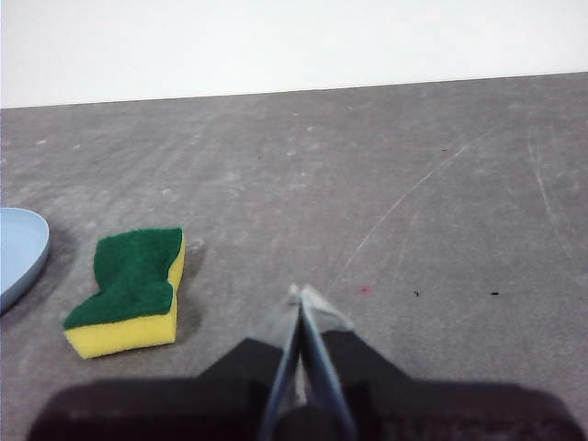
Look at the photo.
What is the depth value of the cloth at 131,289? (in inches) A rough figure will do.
11
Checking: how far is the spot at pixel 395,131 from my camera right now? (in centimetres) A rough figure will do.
56
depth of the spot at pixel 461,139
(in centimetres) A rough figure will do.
52
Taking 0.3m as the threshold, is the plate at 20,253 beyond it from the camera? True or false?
True.
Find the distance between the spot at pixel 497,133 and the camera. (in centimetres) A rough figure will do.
52
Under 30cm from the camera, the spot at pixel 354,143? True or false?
False.
